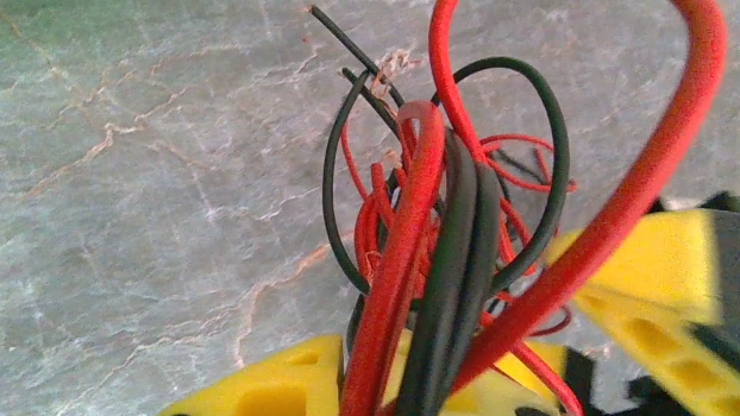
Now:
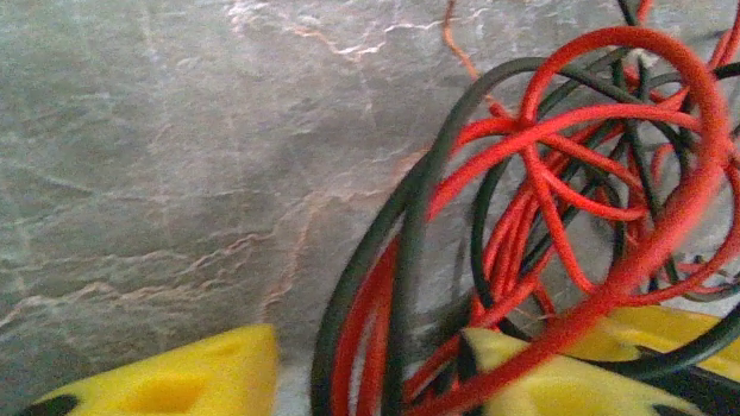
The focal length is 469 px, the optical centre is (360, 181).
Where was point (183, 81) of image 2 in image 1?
[191, 247]
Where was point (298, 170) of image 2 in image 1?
[246, 275]
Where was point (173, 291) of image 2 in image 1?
[195, 338]
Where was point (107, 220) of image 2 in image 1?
[166, 310]
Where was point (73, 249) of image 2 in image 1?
[154, 324]
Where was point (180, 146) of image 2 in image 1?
[192, 274]
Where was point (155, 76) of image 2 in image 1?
[179, 248]
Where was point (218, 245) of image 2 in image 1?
[213, 315]
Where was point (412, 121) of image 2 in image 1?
[302, 241]
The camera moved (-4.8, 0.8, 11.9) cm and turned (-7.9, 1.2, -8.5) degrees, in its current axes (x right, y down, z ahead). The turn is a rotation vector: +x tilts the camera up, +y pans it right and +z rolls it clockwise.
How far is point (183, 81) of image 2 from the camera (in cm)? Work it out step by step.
Match in image 1: (191, 247)
Lens distortion: small
With the camera's turn undone = (191, 247) rotated by (7.9, -1.2, 8.5) degrees = (178, 156)
Shift in y = 156 − 81 = 75 px
Pixels from centre = 156 − 181 = -25 px
Depth = (focal length × move down − pixels from centre × move ahead) ÷ shift = (469 × 0.8 − (-25) × 11.9) ÷ 75 = (375.2 − (-297.5)) ÷ 75 = 672.7 ÷ 75 = 9.0 cm
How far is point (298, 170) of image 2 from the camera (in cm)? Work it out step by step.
Match in image 1: (246, 275)
Lens distortion: small
With the camera's turn undone = (246, 275) rotated by (7.9, -1.2, 8.5) degrees = (230, 191)
Shift in x = 230 − 298 = -68 px
Pixels from centre = 230 − 360 = -130 px
Depth = (focal length × move right − pixels from centre × move ahead) ÷ shift = (469 × (-4.8) − (-130) × 11.9) ÷ (-68) = (-2251.2 − (-1547)) ÷ (-68) = -704.2 ÷ (-68) = 10.4 cm
